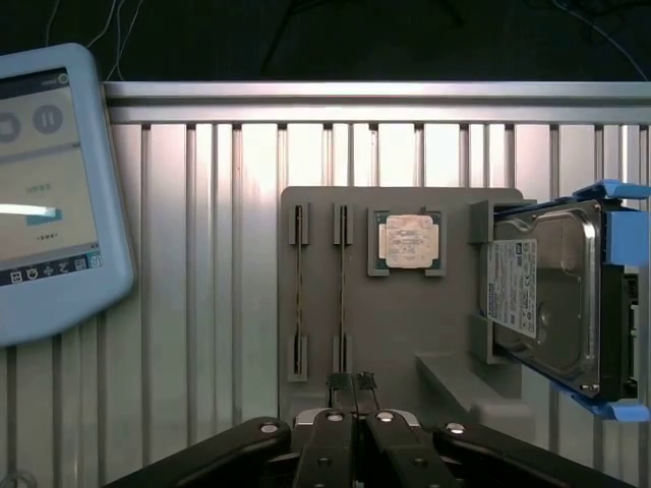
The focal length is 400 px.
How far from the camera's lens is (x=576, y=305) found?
0.206 metres

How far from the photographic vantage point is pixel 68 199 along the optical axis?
0.315m

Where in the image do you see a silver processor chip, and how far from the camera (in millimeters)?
(409,243), 327 millimeters

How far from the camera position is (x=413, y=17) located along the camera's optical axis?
1.157 m

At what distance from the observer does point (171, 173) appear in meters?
0.347

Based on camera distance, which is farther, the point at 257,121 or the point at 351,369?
the point at 257,121

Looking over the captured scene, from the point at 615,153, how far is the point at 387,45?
37.47 inches

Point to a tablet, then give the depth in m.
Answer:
(51,183), 0.316 m

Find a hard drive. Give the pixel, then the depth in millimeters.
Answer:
[544, 295], 235 millimeters

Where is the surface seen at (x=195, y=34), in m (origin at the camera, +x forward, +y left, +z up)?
(1.156, 0.374, 0.626)

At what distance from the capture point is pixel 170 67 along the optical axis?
115.6 cm

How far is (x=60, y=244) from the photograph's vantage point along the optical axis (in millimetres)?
314

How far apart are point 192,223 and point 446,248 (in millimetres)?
219

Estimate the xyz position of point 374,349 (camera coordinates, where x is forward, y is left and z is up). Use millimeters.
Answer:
(339, -43, -85)

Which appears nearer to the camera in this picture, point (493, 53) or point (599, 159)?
point (599, 159)

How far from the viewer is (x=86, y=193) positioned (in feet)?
1.032

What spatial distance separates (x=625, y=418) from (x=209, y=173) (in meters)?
0.325

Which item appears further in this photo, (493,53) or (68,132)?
(493,53)

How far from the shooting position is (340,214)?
1.043 feet

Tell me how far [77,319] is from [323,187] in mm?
223
